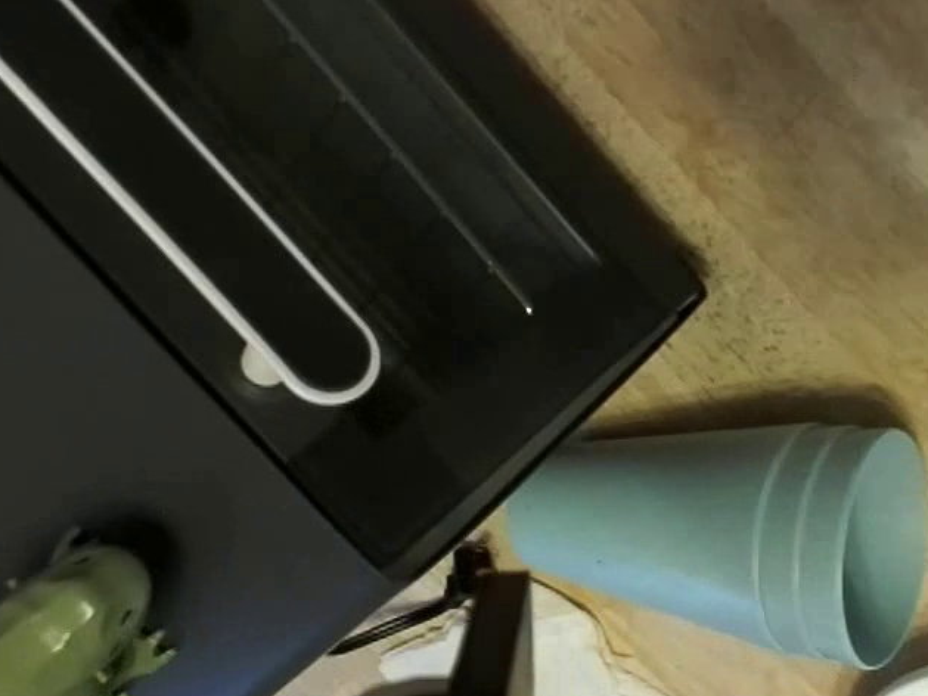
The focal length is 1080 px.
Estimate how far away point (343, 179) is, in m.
0.339
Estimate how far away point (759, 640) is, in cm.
40.1
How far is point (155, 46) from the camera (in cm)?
32.1
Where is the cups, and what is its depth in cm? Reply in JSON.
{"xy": [676, 538], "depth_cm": 40.0}
